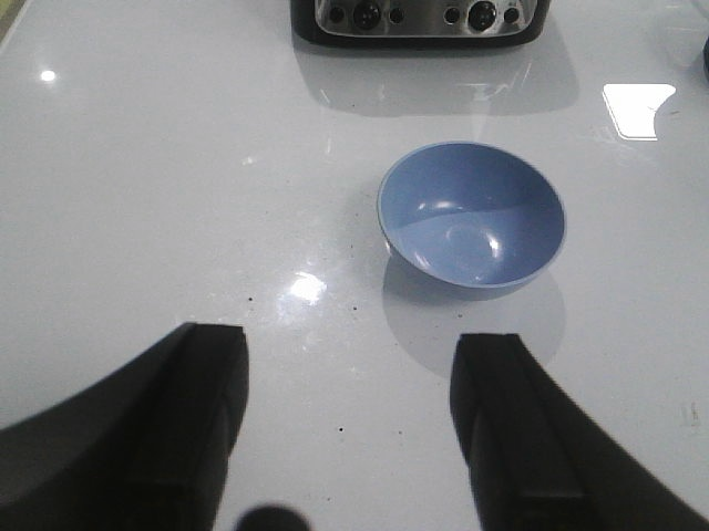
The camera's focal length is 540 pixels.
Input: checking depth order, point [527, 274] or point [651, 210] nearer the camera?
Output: Point [527, 274].
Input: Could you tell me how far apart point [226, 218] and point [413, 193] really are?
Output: Approximately 0.155 metres.
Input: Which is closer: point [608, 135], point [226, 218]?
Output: Point [226, 218].
